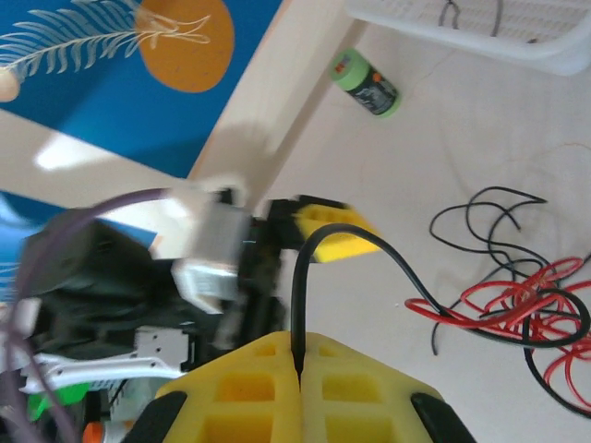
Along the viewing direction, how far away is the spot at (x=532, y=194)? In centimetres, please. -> 36.8 cm
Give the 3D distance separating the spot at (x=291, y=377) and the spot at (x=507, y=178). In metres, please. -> 0.403 m
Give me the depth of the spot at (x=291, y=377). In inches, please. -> 2.7 in
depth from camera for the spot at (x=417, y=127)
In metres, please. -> 0.495 m
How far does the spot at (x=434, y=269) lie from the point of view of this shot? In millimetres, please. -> 421 mm
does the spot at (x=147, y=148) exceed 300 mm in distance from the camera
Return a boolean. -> true
